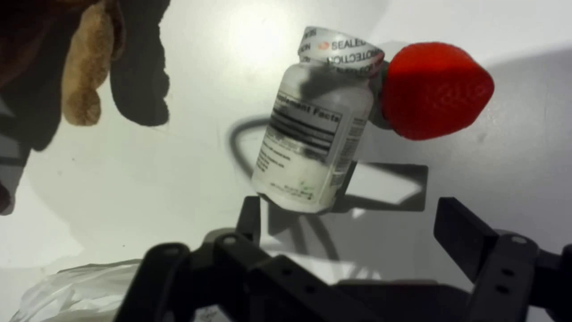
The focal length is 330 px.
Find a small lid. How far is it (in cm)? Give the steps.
Position in the image: (330, 47)
Opposite edges: (301, 41), (382, 64)
Apparent size = sqrt((382 - 301)^2 + (64 - 41)^2) = 84 px
Real size ≈ 3.9 cm
Depth = focal length * real size / apparent size = 330 * 3.9 / 84 = 15.3 cm
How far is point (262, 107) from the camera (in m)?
0.192
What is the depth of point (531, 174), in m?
0.182
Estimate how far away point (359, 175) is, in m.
0.195
